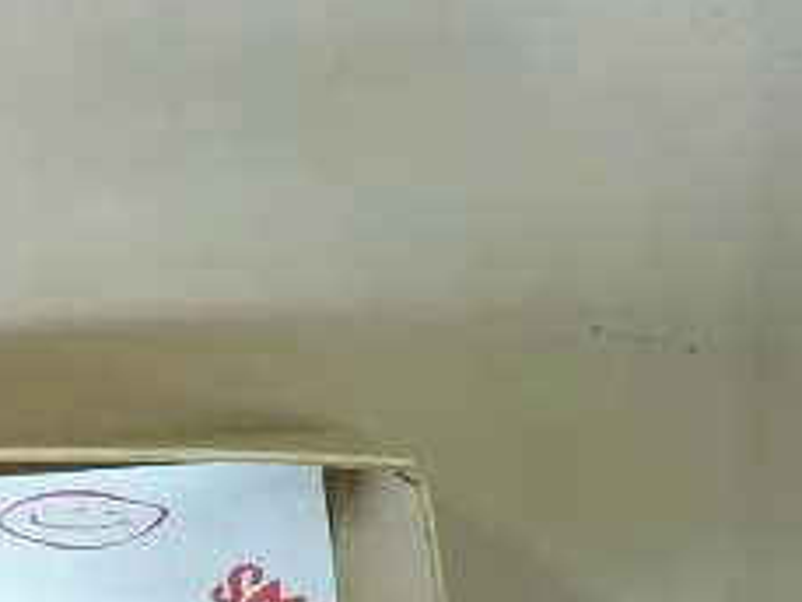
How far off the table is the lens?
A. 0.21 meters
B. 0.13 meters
B. 0.13 meters
